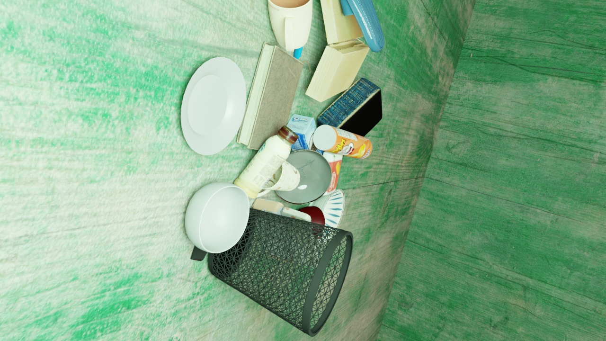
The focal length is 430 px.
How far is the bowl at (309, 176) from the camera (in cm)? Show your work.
Edge pixels: (275, 191), (325, 191)
True size ≈ 12.3 cm
Apparent size = 325 − 275 = 50 px
Distance from the camera = focal length × true size ÷ apparent size = 430 × 12.3 ÷ 50 = 105.8 cm
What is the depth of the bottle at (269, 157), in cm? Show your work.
Edge pixels: (291, 130), (244, 191)
True size ≈ 15.8 cm
Apparent size = √((291 − 244)² + (191 − 130)²) = 77 px
Distance from the camera = focal length × true size ÷ apparent size = 430 × 15.8 ÷ 77 = 88.2 cm
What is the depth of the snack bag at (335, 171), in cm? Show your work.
Edge pixels: (333, 152), (325, 195)
True size ≈ 11.5 cm
Apparent size = √((333 − 325)² + (195 − 152)²) = 44 px
Distance from the camera = focal length × true size ÷ apparent size = 430 × 11.5 ÷ 44 = 112.4 cm
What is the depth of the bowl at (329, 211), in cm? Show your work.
Edge pixels: (335, 189), (335, 228)
True size ≈ 11.5 cm
Apparent size = 228 − 189 = 39 px
Distance from the camera = focal length × true size ÷ apparent size = 430 × 11.5 ÷ 39 = 126.8 cm
